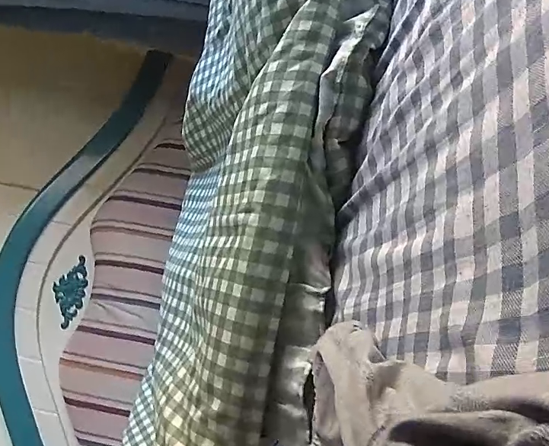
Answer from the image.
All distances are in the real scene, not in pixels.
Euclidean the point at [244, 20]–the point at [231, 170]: 0.187 m
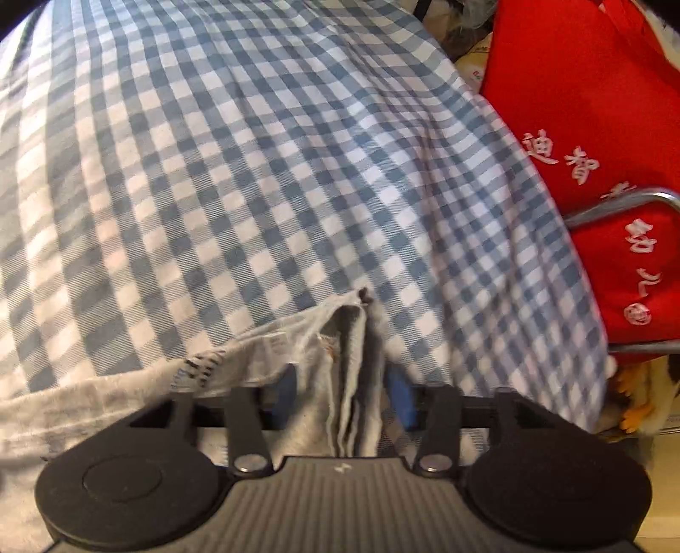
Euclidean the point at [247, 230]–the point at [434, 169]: 0.200 m
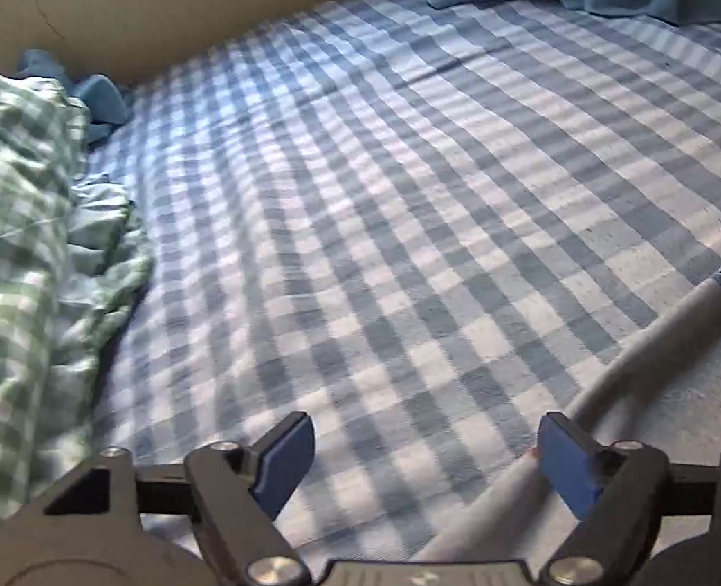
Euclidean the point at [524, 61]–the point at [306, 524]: 0.436 m
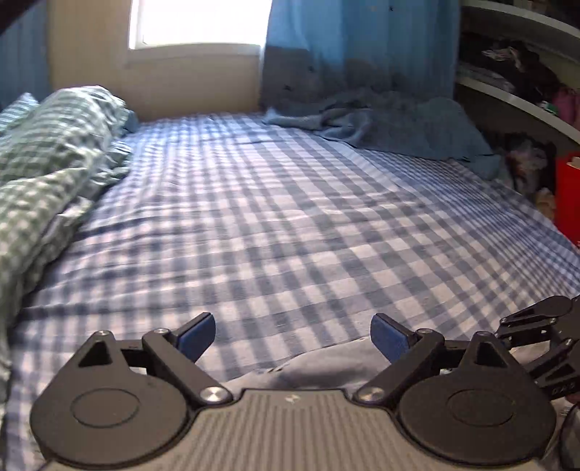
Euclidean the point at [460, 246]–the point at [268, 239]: 0.329 m
